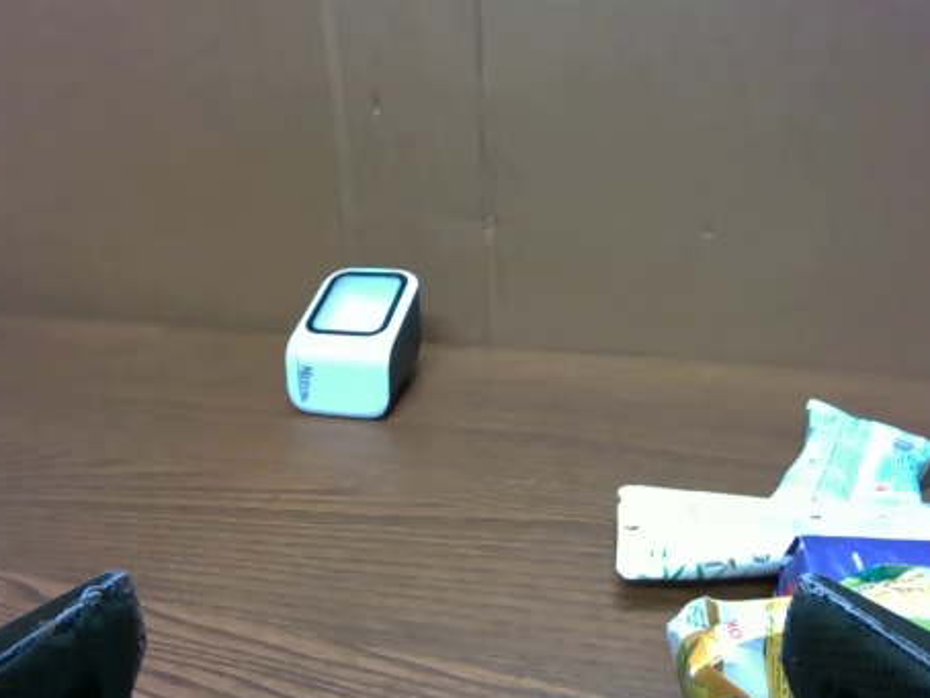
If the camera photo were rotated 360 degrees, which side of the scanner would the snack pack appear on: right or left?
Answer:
right
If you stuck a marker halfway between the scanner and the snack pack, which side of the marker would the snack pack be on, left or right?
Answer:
right
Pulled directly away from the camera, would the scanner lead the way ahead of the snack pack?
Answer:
yes
